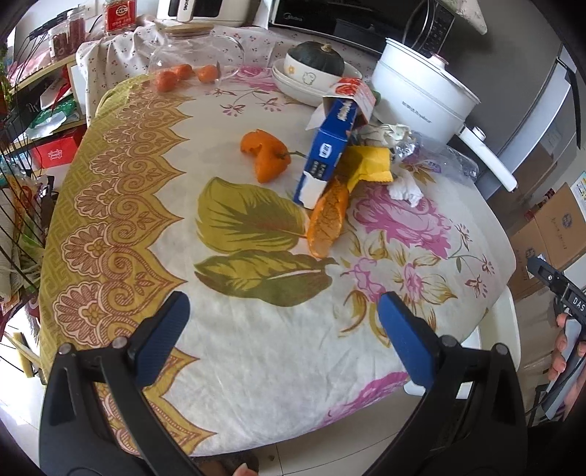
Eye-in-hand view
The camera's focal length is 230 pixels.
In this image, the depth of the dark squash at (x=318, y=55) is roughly 28.9cm.
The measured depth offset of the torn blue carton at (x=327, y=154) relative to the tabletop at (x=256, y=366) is 3.2cm.
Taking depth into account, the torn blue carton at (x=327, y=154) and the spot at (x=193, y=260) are 13.8cm apart.
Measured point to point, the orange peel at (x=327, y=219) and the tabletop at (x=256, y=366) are 13.7cm apart.
